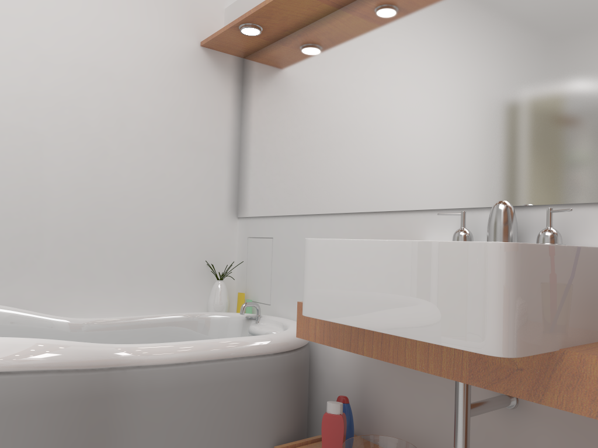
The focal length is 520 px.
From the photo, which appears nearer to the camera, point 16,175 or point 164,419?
point 164,419

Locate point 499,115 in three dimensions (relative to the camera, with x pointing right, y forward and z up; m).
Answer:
(0.62, 1.60, 0.33)

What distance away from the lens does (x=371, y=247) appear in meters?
1.25

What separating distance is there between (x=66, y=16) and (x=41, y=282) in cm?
119

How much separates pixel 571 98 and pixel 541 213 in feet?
1.06

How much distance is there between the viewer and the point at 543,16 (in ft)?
4.92

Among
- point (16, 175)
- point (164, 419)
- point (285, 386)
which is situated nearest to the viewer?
point (164, 419)

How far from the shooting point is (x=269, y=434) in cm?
185

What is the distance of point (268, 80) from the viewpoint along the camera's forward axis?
104 inches

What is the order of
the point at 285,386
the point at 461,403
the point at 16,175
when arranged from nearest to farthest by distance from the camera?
1. the point at 461,403
2. the point at 285,386
3. the point at 16,175

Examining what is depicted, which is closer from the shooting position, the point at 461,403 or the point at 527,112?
the point at 461,403

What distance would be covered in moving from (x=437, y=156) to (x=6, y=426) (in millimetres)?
1481

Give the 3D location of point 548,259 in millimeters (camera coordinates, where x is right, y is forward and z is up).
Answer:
(502, 1043, -72)

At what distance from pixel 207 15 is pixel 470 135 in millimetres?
1698

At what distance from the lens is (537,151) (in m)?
1.49

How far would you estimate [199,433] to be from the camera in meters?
1.70

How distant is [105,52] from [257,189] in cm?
97

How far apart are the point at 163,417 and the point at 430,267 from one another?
3.37 ft

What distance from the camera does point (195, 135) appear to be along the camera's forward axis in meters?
2.69

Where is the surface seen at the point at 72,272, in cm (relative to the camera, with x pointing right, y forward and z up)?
(-102, 232, -22)

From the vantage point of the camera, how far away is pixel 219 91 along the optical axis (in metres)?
2.78

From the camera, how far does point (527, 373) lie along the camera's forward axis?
3.67 ft

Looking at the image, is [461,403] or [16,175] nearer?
[461,403]
